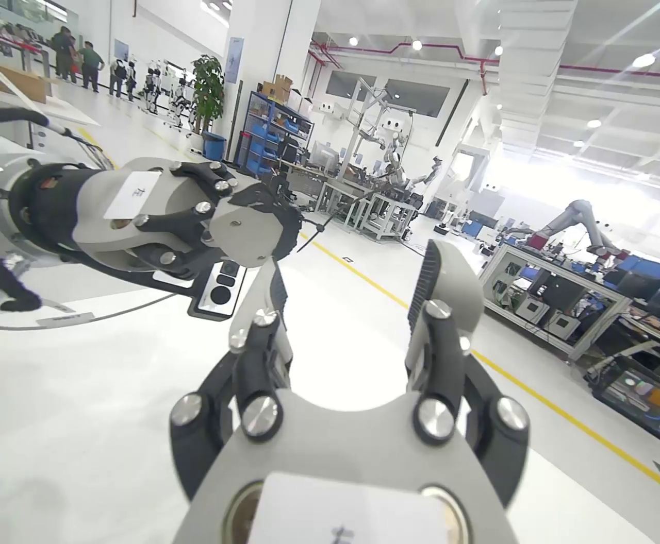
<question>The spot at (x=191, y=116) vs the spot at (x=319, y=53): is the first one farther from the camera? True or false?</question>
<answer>false</answer>
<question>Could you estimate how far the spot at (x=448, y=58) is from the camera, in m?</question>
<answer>5.33</answer>
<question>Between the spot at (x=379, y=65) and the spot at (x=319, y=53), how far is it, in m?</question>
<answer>1.94</answer>
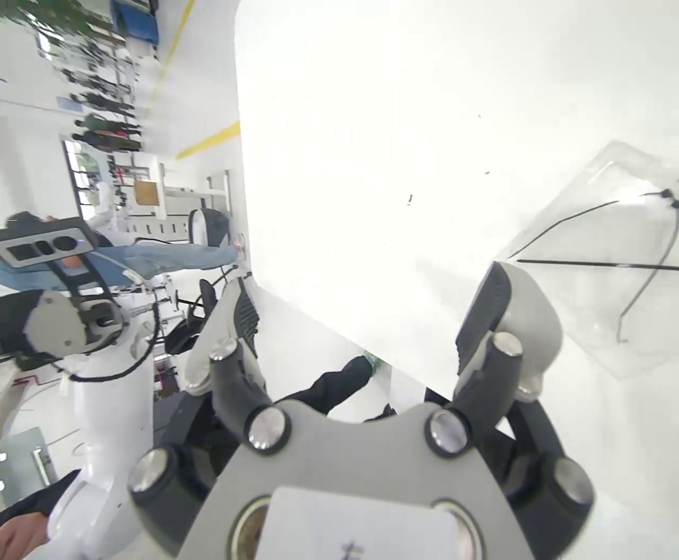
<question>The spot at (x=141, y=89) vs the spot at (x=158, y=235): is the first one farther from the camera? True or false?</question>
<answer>true</answer>
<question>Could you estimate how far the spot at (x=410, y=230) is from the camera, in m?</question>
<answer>0.26</answer>
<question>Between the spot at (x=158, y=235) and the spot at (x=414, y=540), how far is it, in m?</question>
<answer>4.00</answer>
